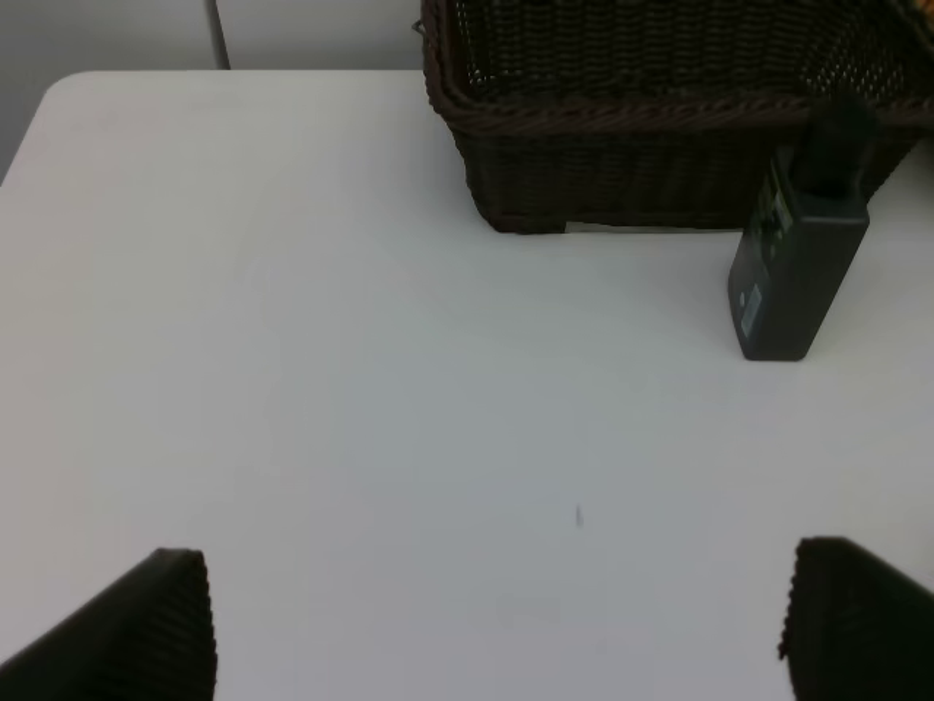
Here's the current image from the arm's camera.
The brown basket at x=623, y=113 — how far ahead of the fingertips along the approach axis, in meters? About 0.366 m.
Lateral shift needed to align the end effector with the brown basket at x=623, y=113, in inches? Roughly 3.0 in to the right.
